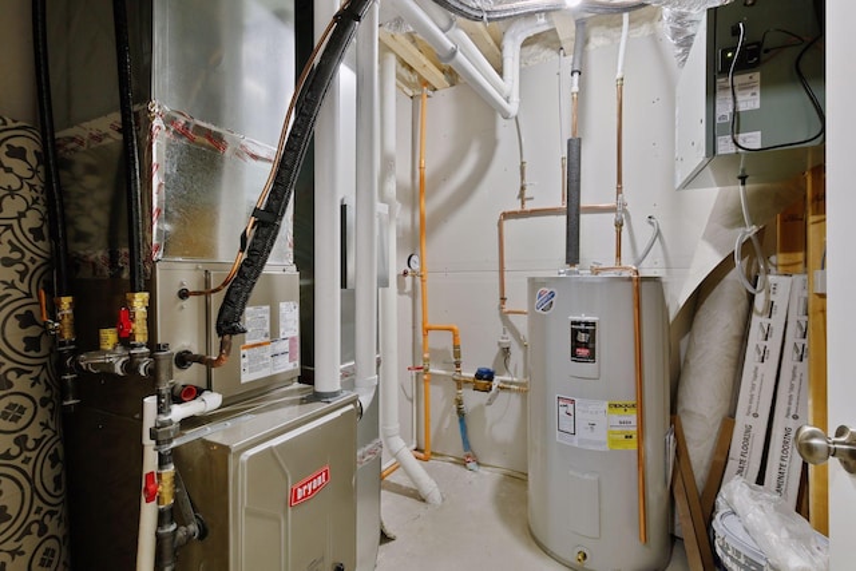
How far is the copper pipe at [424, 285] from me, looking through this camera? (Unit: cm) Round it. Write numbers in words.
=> Two hundred fifty-one centimetres.
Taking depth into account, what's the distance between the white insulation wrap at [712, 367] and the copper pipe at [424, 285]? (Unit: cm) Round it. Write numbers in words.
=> One hundred thirty-seven centimetres.
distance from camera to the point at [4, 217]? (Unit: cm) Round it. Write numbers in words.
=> One hundred fifteen centimetres.
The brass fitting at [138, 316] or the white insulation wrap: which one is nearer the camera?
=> The brass fitting.
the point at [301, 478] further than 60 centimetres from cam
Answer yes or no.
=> Yes.
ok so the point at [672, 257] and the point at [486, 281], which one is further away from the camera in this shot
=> The point at [486, 281].
